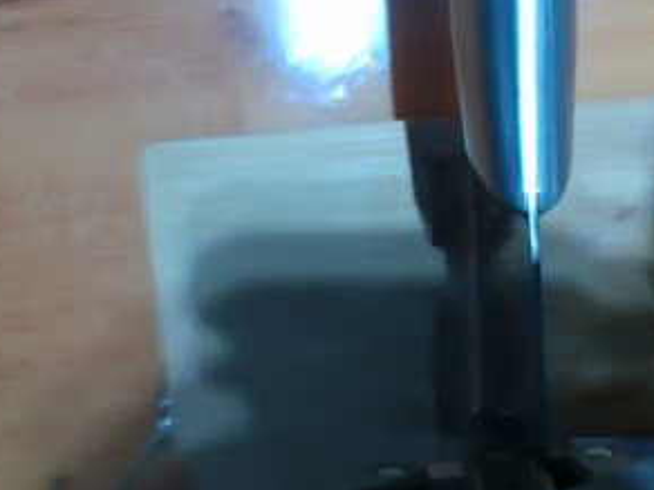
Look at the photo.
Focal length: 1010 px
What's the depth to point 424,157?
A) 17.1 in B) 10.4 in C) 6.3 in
B) 10.4 in
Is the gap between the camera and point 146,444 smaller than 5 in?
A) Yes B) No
B) No
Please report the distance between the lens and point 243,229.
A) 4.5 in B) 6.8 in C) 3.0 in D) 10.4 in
D) 10.4 in
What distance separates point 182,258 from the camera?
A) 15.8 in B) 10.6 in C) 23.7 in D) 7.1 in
B) 10.6 in
